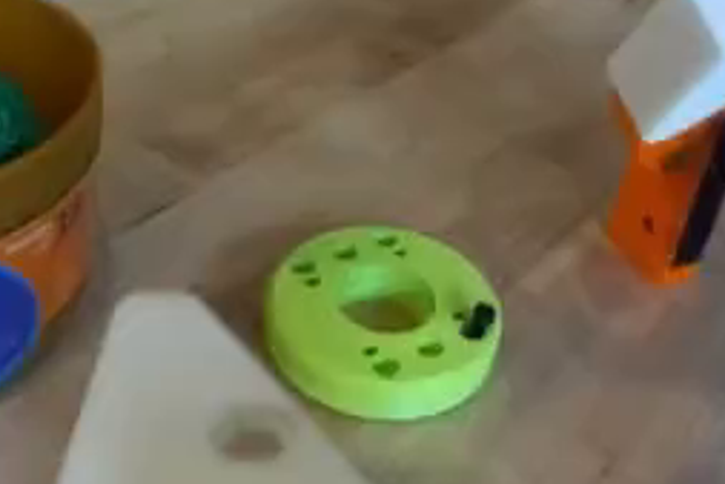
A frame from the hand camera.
(1) What does the lime-green disc measure across? Round it. Write numbers in words.
Solution: eight centimetres
